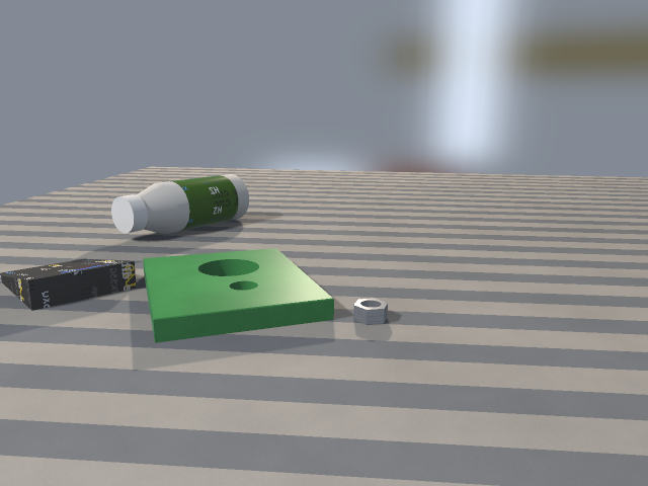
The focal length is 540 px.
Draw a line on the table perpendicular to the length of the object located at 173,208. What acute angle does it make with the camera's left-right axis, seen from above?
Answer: 35°
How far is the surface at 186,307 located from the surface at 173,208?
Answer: 0.204 m
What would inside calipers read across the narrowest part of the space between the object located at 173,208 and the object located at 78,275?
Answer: 0.051 m
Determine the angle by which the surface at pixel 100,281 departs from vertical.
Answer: 0°
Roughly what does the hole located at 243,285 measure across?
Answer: 0.016 m
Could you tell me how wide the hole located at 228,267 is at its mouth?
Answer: 0.037 m
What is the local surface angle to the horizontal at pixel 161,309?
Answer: 0°
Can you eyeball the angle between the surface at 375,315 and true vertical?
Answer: 0°
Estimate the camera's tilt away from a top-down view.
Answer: 76°
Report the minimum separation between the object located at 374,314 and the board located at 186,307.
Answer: 0.010 m
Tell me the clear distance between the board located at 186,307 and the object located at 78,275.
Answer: 0.006 m
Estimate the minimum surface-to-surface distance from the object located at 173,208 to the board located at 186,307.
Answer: 0.089 m
